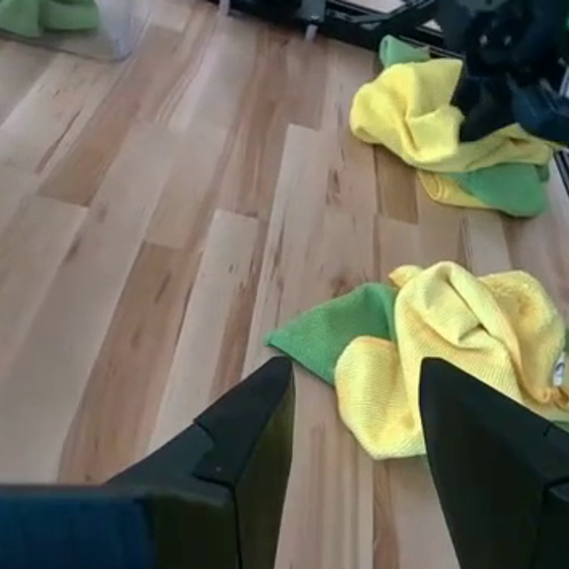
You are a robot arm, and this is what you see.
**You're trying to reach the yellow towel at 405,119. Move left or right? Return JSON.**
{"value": "right"}

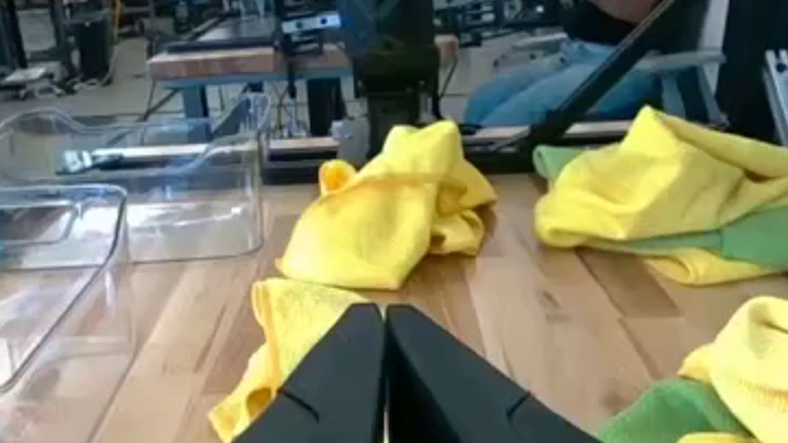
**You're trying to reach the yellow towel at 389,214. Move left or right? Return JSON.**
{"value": "right"}

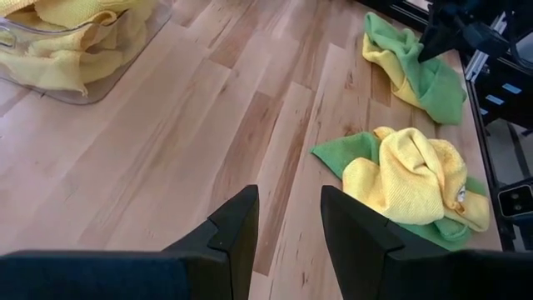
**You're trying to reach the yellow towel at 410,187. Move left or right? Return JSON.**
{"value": "right"}

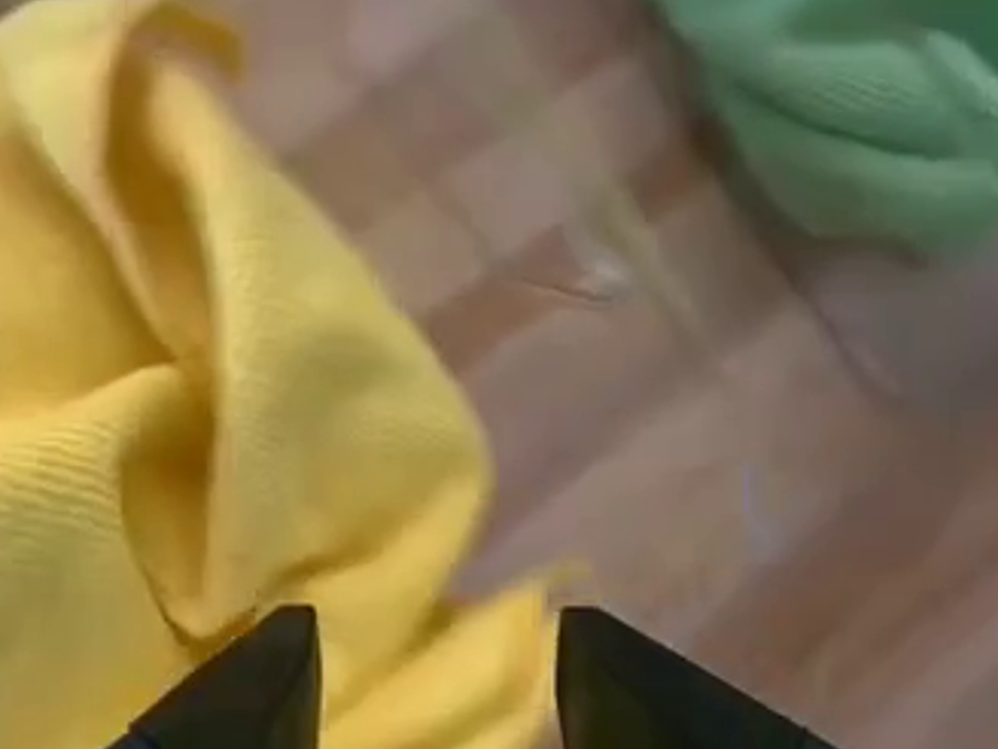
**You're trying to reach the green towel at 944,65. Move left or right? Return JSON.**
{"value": "right"}

